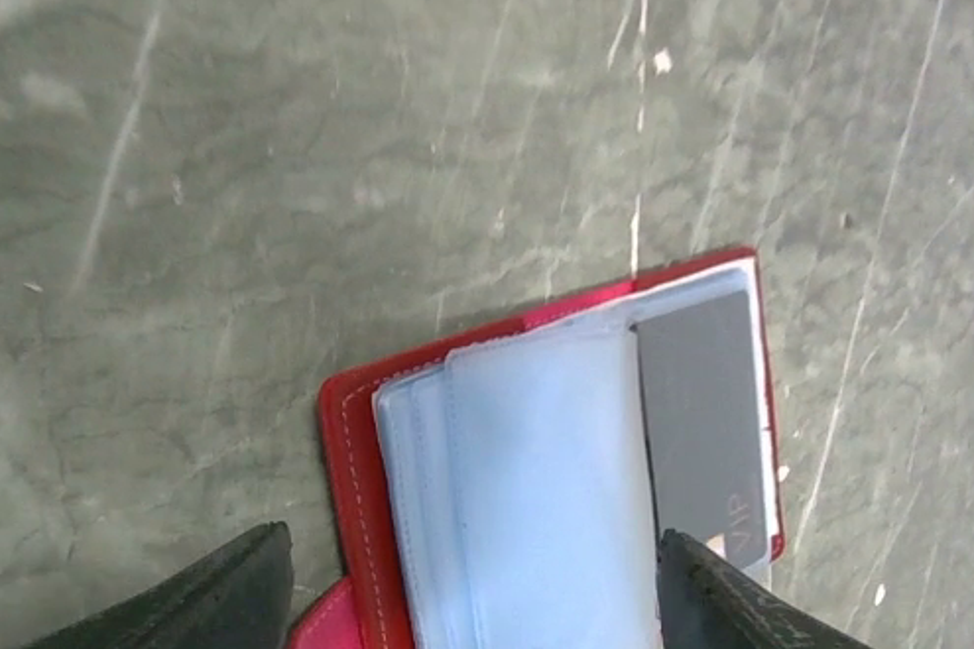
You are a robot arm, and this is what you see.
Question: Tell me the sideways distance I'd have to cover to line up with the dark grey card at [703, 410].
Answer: 6 centimeters to the right, roughly.

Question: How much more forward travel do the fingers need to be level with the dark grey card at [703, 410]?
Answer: 8 centimeters forward.

